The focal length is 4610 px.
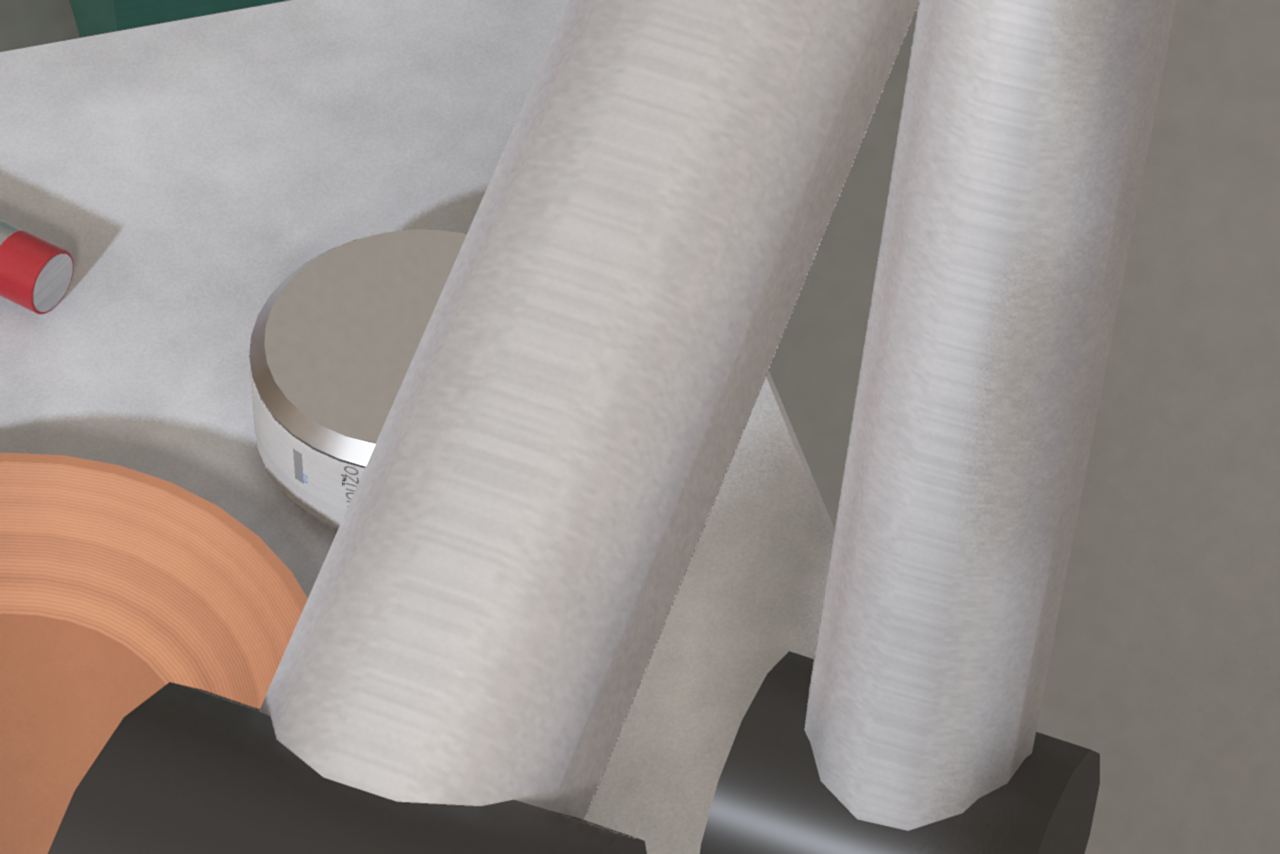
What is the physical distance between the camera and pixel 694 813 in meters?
1.096

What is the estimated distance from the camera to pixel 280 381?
3.758 ft

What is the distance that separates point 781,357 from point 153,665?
133.5cm

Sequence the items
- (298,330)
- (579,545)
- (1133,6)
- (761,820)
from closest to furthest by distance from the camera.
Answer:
(579,545)
(1133,6)
(761,820)
(298,330)

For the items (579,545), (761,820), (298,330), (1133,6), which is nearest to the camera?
(579,545)

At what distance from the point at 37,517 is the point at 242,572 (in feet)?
0.186

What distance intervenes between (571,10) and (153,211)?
1.936 feet

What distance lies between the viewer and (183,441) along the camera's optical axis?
1.179m

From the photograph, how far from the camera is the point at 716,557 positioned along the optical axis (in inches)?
45.38

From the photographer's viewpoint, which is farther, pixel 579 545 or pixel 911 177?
pixel 911 177

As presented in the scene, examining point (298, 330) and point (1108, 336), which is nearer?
point (1108, 336)

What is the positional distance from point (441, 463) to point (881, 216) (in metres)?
1.899

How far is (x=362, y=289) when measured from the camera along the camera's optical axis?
1168 millimetres

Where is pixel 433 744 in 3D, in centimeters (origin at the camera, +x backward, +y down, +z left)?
(-61.0, 4.2, 2.7)

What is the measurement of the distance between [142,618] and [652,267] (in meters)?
0.515

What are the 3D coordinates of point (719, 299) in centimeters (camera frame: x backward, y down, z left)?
(-63.7, -1.8, -1.1)

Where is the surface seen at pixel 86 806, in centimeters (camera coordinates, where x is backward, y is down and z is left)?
(-60.6, 5.0, 7.3)

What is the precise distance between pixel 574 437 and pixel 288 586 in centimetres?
49.7

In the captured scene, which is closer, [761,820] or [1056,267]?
[1056,267]

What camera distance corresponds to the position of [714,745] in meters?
1.111

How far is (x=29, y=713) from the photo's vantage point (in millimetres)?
1112

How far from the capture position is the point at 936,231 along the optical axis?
0.865 meters

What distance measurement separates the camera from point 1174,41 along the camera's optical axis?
102.89 inches
